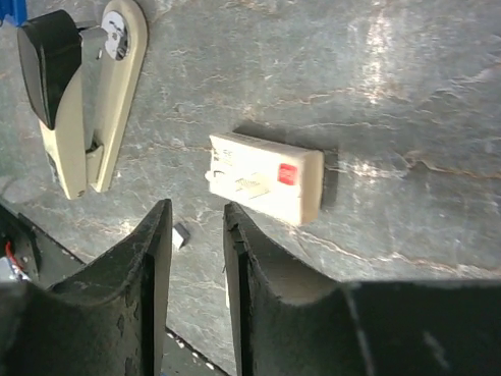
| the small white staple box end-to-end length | 0.054 m |
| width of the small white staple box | 0.032 m |
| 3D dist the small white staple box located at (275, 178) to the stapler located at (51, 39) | 0.129 m |
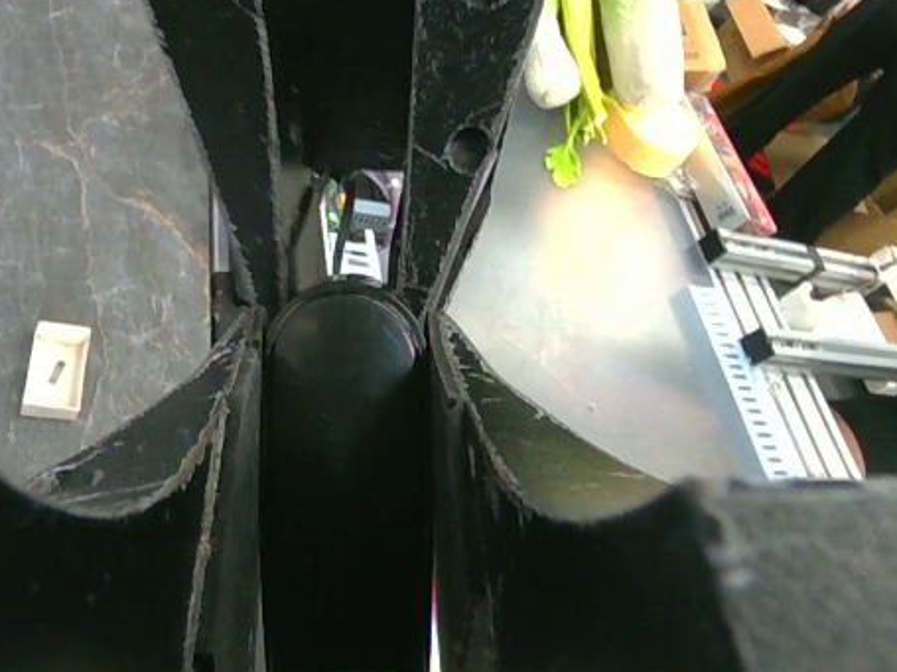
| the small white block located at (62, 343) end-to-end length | 0.054 m |
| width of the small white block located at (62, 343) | 0.030 m |
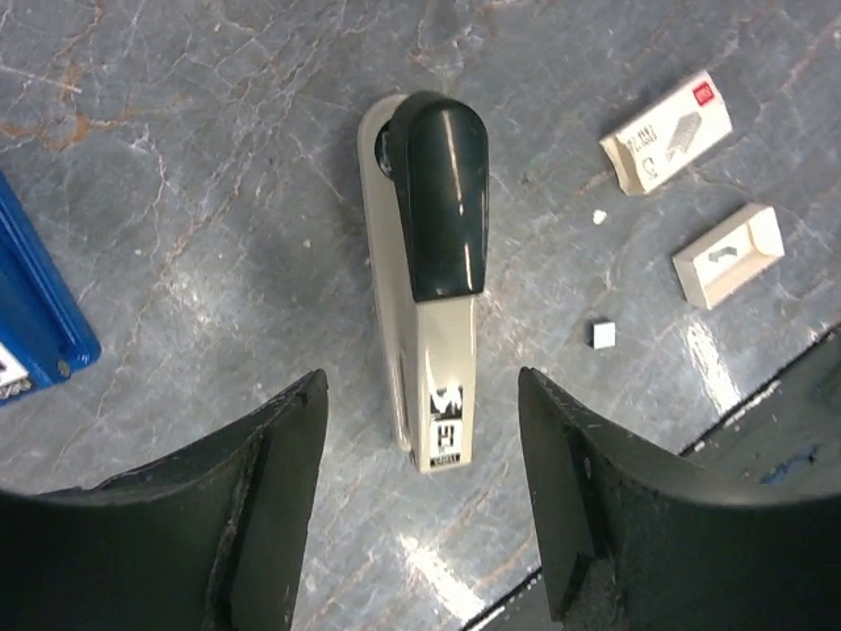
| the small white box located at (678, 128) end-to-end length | 0.055 m |
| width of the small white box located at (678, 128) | 0.031 m |
